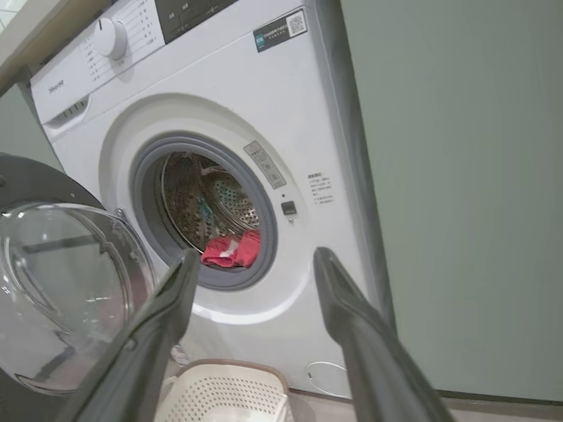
The point at (528, 181) — depth? Tell me briefly. -> Depth: 37.4 cm.
So is the point at (395, 155) further from the camera than 30 cm, would you say? -> yes
Depth check: is the point at (486, 397) in front of the point at (427, 187) from the camera's point of view? -> no
